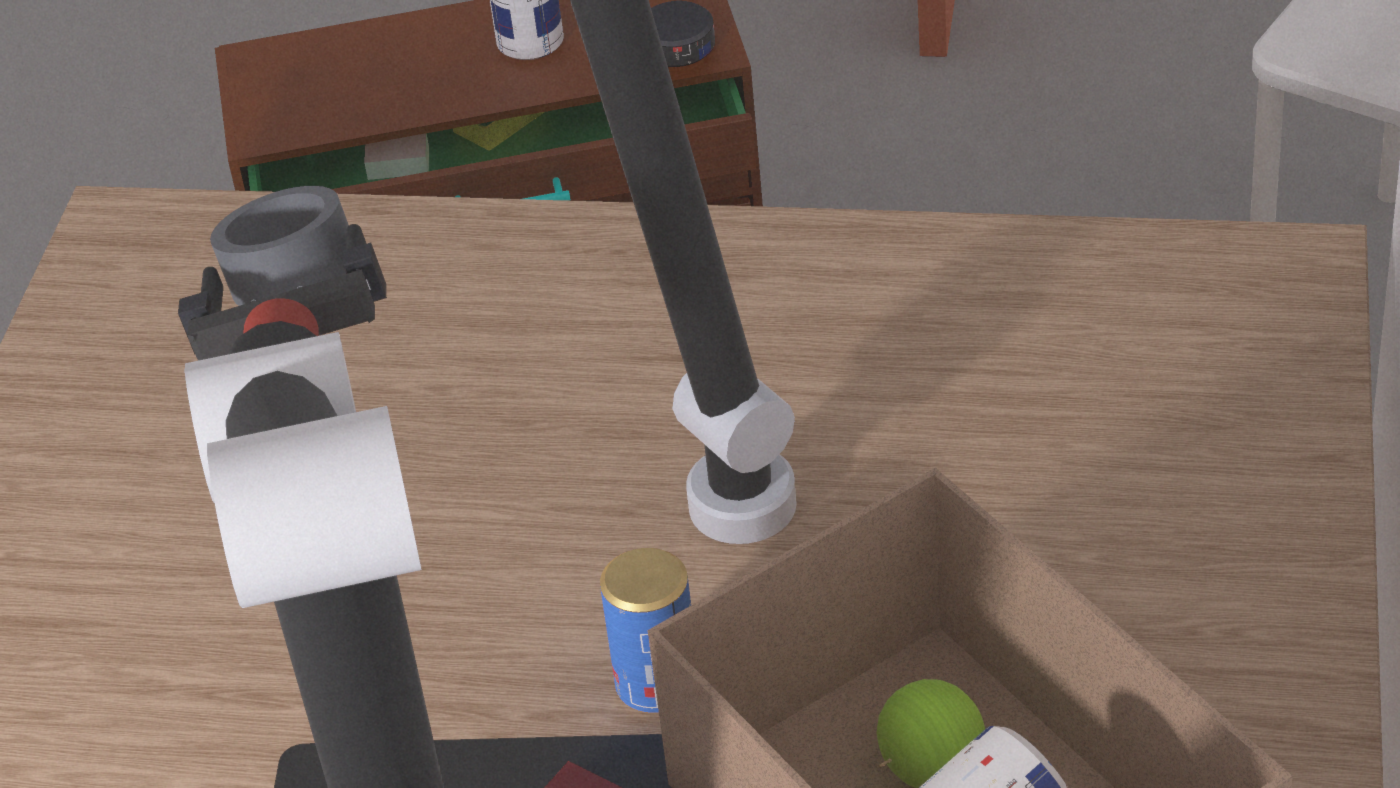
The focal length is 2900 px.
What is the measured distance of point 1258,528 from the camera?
91.49 inches

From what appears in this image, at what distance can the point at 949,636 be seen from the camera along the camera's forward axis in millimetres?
2261

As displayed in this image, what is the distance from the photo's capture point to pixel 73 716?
227.8 centimetres

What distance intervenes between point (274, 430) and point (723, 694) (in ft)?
2.08

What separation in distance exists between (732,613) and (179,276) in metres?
0.80

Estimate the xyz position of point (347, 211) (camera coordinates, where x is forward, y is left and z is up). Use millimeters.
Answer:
(2721, 330, 171)

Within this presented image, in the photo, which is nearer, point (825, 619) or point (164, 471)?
point (825, 619)

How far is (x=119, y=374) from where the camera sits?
257.6cm

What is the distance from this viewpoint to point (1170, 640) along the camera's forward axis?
2244mm

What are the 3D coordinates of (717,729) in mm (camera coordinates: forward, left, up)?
(2034, -12, -235)

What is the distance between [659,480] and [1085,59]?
5.376 feet

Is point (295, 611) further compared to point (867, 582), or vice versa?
point (867, 582)

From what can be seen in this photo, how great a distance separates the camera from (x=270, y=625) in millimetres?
2334

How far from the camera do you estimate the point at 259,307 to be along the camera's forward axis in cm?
198.5

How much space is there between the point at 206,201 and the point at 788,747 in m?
0.89

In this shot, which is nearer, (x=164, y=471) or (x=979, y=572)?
(x=979, y=572)

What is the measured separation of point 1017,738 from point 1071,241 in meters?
0.75

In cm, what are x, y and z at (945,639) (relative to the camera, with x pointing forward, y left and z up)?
(225.9, -19.1, -19.1)

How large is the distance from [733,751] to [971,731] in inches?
7.51

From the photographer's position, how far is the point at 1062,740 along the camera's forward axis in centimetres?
217.5

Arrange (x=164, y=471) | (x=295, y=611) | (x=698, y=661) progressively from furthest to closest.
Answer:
(x=164, y=471)
(x=698, y=661)
(x=295, y=611)

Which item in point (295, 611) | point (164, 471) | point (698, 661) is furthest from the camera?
point (164, 471)

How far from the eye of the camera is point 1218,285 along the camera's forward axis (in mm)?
2544
